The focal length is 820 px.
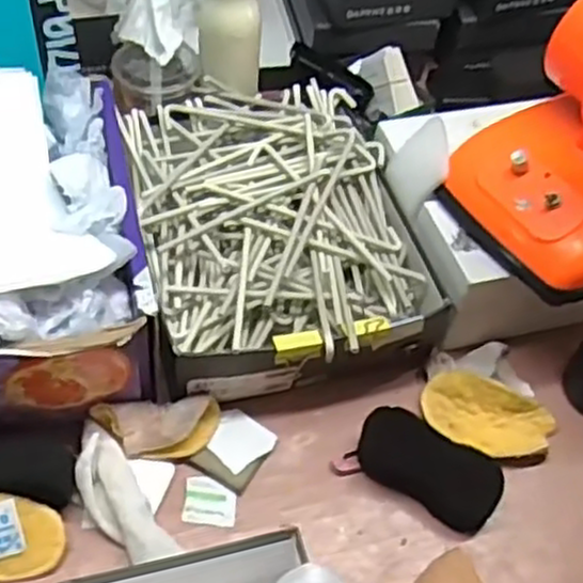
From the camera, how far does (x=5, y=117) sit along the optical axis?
72.6 centimetres

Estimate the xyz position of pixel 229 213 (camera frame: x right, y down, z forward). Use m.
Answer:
(-0.058, -0.073, 0.760)

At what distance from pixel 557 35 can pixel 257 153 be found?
0.286m

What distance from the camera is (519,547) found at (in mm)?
705

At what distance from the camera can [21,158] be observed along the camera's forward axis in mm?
720

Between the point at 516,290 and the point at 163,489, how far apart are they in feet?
1.189

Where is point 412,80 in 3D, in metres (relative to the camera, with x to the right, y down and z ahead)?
(0.147, -0.256, 1.010)

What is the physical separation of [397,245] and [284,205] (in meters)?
0.115

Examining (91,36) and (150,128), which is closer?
(150,128)

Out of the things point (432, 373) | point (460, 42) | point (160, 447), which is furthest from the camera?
point (460, 42)

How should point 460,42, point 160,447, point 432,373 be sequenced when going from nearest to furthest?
point 160,447
point 432,373
point 460,42

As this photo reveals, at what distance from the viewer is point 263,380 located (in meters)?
0.738

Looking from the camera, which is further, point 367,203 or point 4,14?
point 367,203

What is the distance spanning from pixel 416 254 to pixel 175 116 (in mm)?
296

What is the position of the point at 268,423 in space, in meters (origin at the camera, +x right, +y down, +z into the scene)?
(-0.021, 0.122, 0.754)

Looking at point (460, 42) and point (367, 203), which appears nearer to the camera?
point (367, 203)

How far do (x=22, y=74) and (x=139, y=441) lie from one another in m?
0.350

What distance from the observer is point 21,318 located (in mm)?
611

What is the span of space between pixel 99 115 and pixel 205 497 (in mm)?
363

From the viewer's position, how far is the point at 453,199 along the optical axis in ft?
2.525

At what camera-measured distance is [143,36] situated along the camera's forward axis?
84.9cm

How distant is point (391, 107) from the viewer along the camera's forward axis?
984 millimetres

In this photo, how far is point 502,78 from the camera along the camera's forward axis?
1.054 m
